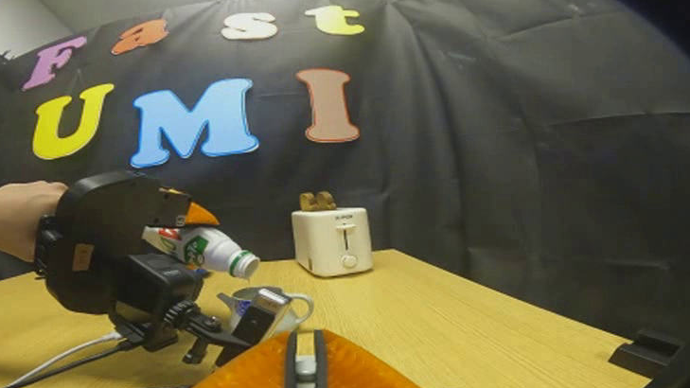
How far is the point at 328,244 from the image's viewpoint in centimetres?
57.9

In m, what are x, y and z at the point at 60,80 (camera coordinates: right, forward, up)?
(-0.971, 0.641, 0.522)

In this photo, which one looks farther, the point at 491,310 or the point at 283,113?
the point at 283,113

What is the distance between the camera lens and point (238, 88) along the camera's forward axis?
2.593 ft

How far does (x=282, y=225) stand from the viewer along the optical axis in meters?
0.793

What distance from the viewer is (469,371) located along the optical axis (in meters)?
0.195

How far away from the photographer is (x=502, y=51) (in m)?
0.737

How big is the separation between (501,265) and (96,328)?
2.863ft

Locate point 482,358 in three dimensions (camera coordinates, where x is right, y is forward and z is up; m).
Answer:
(0.132, 0.212, -0.157)

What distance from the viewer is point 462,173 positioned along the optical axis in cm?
80.0

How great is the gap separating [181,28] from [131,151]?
1.889ft

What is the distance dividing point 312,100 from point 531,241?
0.734 m

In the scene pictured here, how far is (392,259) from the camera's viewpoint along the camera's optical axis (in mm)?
685

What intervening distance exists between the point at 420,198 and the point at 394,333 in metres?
0.610

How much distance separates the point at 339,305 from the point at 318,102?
65.7 centimetres

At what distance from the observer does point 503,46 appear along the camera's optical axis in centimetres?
73.5

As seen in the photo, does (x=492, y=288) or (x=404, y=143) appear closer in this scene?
(x=492, y=288)

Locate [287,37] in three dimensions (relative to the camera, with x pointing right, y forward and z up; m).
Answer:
(-0.162, 0.881, 0.606)

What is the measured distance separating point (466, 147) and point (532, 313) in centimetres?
60.4

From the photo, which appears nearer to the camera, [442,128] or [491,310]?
[491,310]

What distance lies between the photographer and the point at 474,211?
76.7 centimetres
